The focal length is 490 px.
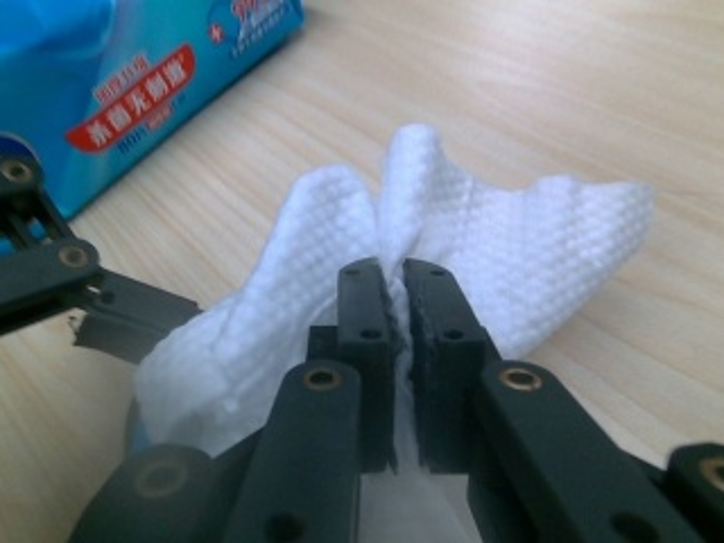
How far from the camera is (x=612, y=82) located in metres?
0.192

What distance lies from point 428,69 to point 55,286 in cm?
17.4

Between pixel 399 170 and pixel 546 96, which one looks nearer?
pixel 399 170

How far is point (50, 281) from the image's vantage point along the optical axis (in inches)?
3.69

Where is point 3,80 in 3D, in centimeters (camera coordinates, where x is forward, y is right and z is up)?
(16.0, -12.1, 6.4)

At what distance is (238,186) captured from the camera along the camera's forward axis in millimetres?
194

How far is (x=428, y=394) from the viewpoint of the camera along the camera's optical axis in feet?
0.236

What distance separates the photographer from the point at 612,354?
0.139 metres

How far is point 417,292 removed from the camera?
82 mm

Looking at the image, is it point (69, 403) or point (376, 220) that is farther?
point (69, 403)

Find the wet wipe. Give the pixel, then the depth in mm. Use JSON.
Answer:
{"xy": [503, 254], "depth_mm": 102}

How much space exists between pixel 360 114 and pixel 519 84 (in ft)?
0.213

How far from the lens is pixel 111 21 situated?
0.172 meters

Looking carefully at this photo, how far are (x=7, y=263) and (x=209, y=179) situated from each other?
113mm

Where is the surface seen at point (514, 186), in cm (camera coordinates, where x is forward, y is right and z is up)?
(17.4, 5.3, 3.0)

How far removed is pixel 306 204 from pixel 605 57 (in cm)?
16.6

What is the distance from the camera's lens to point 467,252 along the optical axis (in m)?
0.103

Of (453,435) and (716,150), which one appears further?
(716,150)
